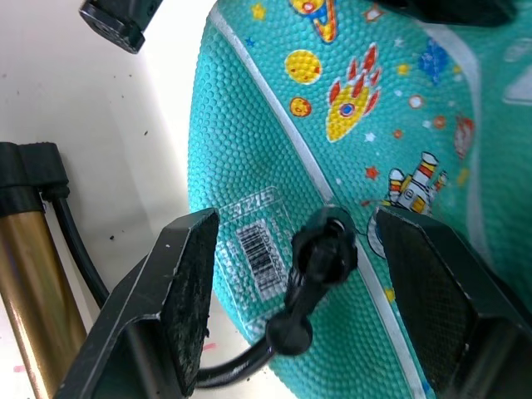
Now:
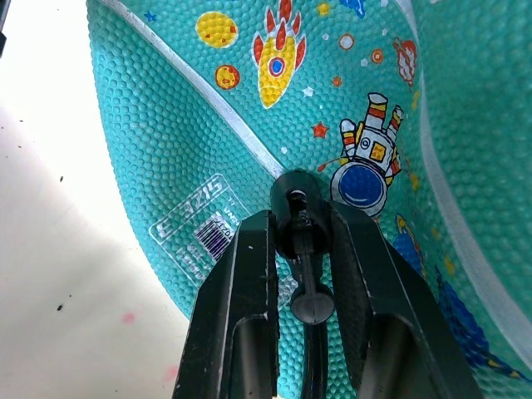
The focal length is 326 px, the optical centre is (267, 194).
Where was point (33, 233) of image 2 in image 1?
[111, 170]
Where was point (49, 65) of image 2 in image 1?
[167, 34]
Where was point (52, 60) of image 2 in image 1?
[171, 30]
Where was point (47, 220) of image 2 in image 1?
[125, 163]
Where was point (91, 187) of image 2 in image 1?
[167, 147]
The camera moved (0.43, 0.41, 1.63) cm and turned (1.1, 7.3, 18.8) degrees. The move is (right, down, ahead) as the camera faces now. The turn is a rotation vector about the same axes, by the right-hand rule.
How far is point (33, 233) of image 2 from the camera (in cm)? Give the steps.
Match in image 1: (111, 170)
Lens distortion: too large to triangulate
Depth by eye: about 17.2 cm
